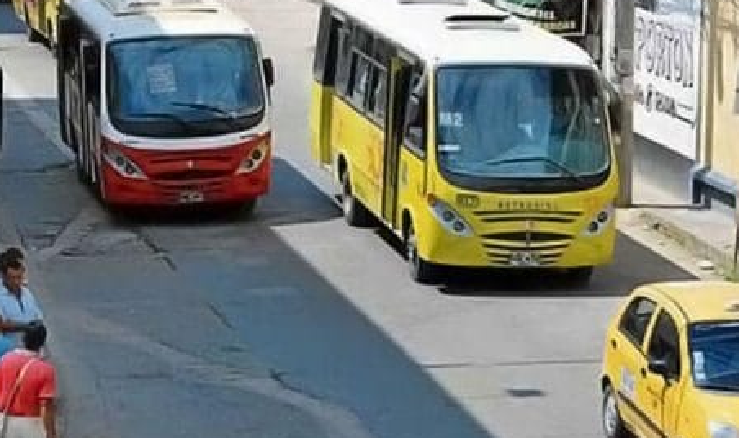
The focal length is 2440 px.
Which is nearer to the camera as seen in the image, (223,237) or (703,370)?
(703,370)

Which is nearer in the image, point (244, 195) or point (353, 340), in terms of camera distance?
point (353, 340)

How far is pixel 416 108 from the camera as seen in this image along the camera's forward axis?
26.6 meters

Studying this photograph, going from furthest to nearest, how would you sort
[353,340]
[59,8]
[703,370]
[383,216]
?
[59,8] → [383,216] → [353,340] → [703,370]

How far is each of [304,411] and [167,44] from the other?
1002cm

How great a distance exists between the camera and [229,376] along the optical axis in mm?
22339

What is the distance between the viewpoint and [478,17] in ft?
92.4

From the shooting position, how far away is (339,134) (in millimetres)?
31293

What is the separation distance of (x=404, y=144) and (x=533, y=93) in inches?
66.9

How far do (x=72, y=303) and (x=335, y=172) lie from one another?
263 inches

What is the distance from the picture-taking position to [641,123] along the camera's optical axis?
34.1 m

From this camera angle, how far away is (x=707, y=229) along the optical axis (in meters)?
29.7

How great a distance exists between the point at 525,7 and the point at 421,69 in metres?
10.8

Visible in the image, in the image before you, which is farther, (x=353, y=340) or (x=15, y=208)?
(x=15, y=208)

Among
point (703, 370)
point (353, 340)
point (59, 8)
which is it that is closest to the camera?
point (703, 370)

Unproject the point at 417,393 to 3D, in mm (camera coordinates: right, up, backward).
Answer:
(431, -1555, -21793)

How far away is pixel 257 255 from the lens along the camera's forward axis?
2828cm

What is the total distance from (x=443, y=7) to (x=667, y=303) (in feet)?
36.8

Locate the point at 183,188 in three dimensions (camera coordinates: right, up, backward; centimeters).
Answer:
(-226, 37, -2979)

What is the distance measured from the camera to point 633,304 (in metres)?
19.8

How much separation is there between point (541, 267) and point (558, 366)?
327 centimetres

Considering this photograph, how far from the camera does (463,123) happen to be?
2623cm

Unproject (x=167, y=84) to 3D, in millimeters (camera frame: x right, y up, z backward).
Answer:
(-2486, 1661, -30042)
